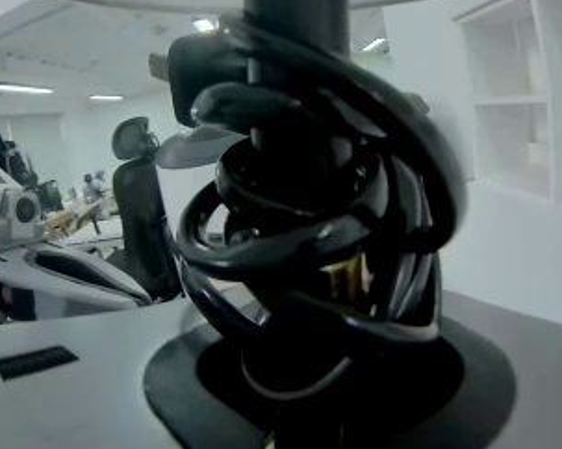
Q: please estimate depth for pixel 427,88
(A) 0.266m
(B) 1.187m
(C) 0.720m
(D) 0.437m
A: B
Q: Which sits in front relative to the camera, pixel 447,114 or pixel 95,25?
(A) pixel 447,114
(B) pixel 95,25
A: A
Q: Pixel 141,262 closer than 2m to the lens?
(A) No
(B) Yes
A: B
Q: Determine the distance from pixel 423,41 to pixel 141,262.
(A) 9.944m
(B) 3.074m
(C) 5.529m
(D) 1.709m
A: D
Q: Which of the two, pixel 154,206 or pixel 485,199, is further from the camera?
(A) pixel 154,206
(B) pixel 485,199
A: A
